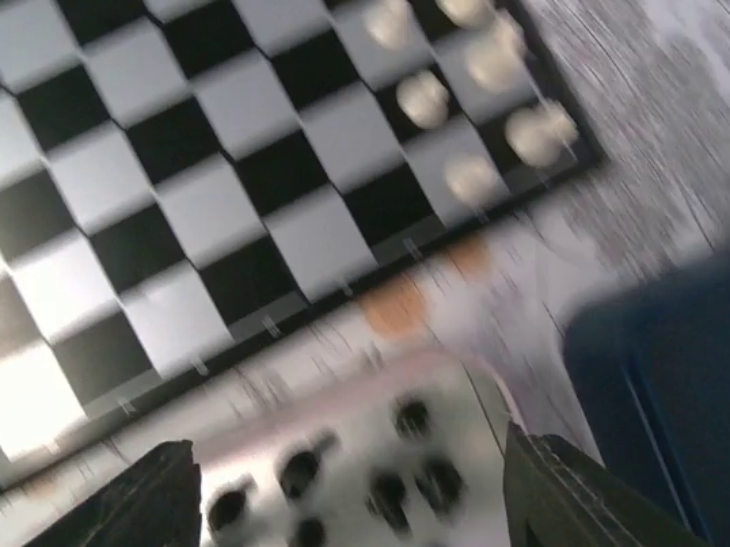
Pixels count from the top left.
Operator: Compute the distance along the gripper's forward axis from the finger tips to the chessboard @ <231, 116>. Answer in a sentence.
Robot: The chessboard @ <231, 116> lies ahead of the gripper tips, along the gripper axis, by 6 inches.
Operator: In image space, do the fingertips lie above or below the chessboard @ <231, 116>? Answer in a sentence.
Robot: The fingertips appear below the chessboard @ <231, 116> in the 2D image.
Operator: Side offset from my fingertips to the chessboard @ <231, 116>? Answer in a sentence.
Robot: The off-center distance of the chessboard @ <231, 116> from the gripper centerline is 2 inches to the left.
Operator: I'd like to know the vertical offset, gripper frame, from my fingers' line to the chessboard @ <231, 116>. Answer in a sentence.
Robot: For the arm to point straight at the chessboard @ <231, 116>, its up/down shift in the gripper's own frame is 1 inch up.
